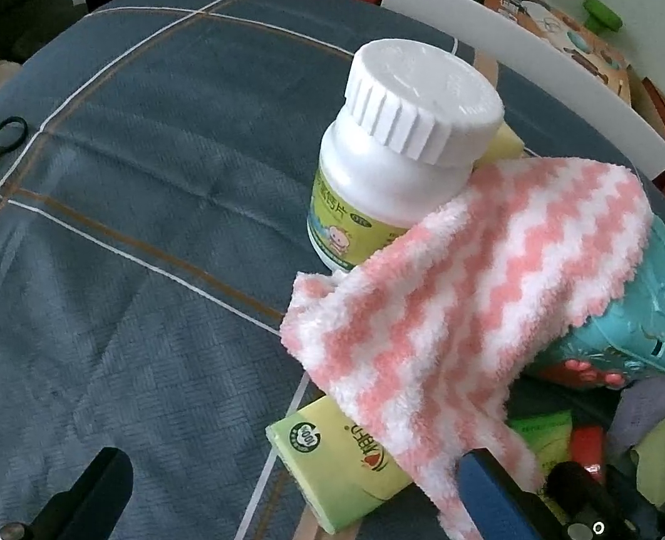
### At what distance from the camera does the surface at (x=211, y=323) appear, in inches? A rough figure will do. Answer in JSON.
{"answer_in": 7}

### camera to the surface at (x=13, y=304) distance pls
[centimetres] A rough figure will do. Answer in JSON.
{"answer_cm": 15}

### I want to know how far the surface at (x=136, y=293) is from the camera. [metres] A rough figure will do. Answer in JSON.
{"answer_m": 0.16}

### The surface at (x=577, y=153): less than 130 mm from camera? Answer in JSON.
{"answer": false}

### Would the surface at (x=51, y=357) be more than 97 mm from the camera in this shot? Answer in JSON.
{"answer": true}

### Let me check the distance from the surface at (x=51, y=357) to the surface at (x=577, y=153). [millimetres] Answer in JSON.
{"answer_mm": 412}

